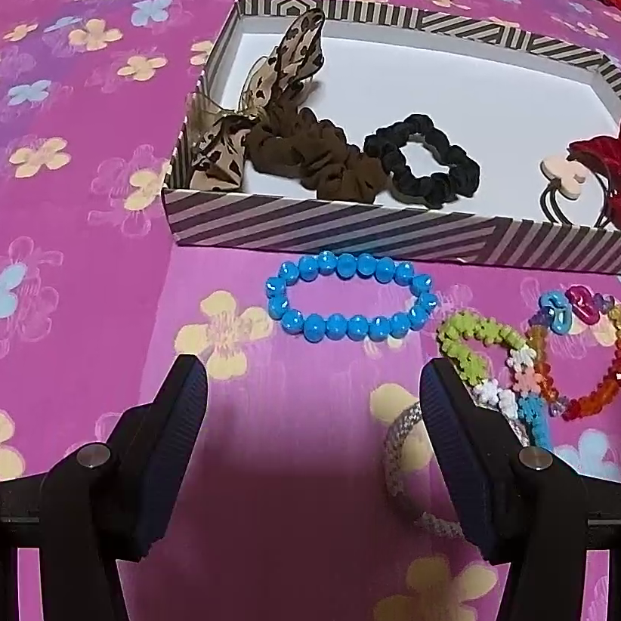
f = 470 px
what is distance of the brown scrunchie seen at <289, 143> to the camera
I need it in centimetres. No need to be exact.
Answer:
Its depth is about 24 centimetres.
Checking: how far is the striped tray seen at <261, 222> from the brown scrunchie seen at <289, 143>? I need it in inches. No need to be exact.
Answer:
roughly 2 inches
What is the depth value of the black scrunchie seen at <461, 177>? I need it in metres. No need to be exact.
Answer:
Depth: 0.24 metres.
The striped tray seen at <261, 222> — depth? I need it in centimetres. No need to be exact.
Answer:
Approximately 20 centimetres.
